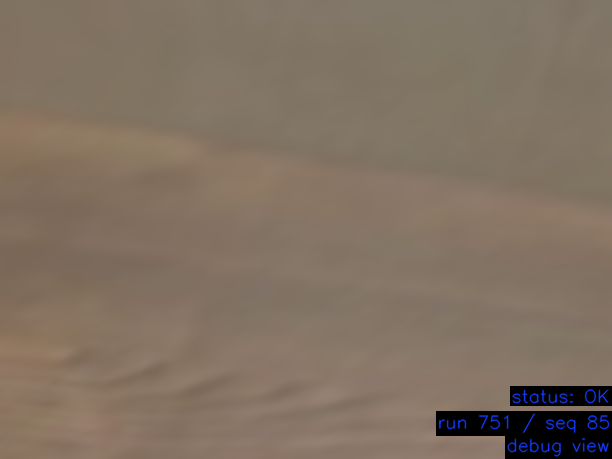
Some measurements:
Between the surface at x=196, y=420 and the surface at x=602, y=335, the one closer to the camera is the surface at x=196, y=420.
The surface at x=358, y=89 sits sixty-two centimetres from the camera.
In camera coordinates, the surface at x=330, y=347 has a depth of forty-three centimetres.
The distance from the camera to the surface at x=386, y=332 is forty-five centimetres.
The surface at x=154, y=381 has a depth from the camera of thirty-nine centimetres.
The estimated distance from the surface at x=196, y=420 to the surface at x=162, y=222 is seventeen centimetres.
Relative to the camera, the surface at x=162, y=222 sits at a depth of fifty-one centimetres.
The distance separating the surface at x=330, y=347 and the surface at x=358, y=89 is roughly twenty-four centimetres.
